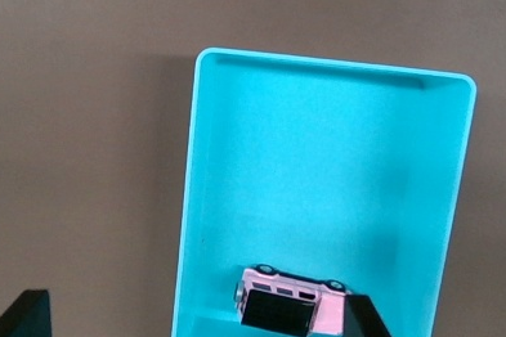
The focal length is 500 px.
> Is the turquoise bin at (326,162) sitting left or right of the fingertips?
right
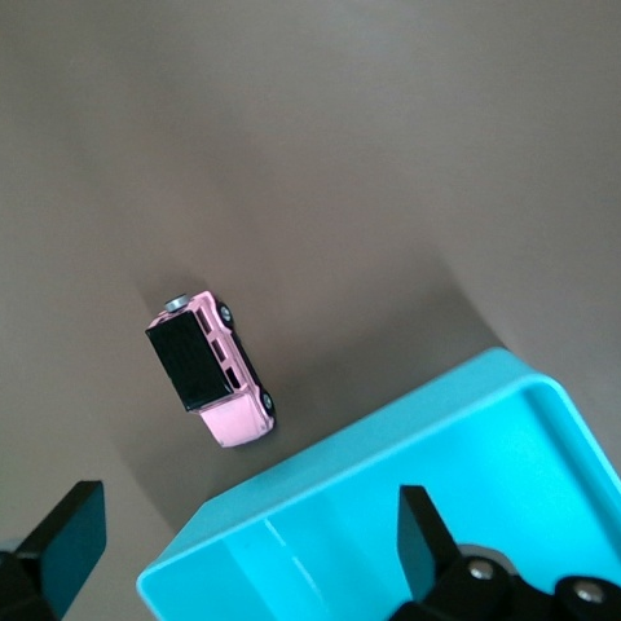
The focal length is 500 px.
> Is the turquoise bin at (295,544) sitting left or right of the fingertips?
right
